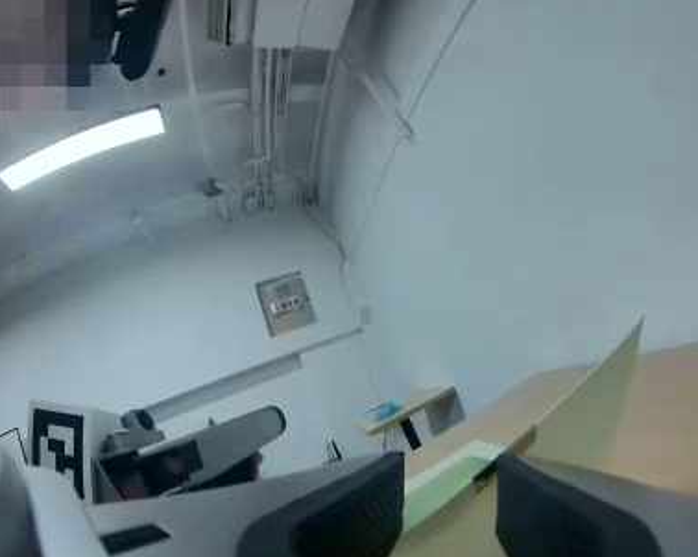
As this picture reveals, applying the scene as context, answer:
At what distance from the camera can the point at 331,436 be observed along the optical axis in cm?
246.8

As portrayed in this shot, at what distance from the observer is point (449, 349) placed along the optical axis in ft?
5.010

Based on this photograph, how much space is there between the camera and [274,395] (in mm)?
2564

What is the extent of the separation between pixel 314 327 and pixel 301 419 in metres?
0.883

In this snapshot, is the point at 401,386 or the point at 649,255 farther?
the point at 401,386

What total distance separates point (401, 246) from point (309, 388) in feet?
5.441

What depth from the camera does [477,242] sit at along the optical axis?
1.113m

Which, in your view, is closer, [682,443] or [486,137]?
[682,443]

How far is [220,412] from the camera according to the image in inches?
97.69

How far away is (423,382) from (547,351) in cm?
126.7

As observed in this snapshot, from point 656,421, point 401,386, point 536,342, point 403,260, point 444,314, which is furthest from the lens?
point 401,386

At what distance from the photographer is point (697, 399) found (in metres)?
0.210

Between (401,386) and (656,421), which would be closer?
(656,421)

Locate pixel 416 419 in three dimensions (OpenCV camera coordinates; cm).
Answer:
(56.8, 131.3, 233.8)

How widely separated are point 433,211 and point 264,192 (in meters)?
2.105

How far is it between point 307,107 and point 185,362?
2.489 m

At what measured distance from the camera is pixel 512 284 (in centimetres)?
96.9

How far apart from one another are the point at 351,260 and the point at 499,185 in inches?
76.70

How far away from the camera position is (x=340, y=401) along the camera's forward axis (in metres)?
2.577

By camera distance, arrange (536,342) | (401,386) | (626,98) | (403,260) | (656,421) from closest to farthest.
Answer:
(656,421), (626,98), (536,342), (403,260), (401,386)

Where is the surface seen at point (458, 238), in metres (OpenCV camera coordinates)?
(0.499, -0.195, 1.228)

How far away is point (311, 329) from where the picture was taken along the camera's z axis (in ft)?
9.076

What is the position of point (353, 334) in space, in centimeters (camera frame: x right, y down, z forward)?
(3.4, 55.8, 279.3)
